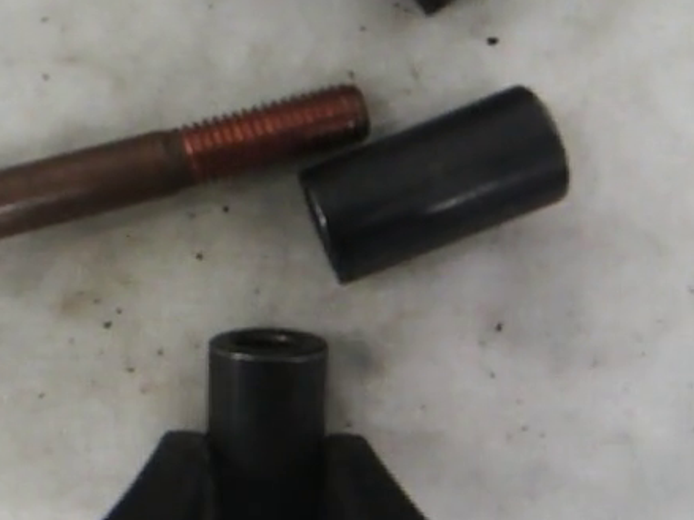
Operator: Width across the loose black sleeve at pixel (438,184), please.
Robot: ~0.017 meters
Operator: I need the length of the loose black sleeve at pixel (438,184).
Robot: ~0.034 meters
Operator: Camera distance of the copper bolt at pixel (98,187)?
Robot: ~0.110 meters
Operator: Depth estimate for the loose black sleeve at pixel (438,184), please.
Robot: ~0.105 meters
